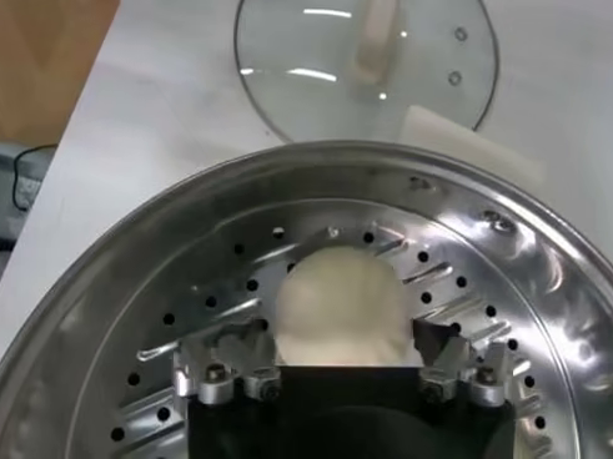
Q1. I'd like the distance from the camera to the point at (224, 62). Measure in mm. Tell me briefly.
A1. The depth is 419mm.

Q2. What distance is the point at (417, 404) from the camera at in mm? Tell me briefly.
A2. Somewhere near 145mm.

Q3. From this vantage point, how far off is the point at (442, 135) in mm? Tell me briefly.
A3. The camera is 422mm from the point at (442, 135).

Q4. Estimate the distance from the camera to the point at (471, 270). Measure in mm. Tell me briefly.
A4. The depth is 253mm.

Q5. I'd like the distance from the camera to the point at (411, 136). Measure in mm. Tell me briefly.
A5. Close to 419mm.

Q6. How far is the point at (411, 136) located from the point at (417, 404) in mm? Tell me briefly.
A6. Around 324mm, point to point.

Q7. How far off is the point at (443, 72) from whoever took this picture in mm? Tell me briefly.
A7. Its depth is about 435mm.

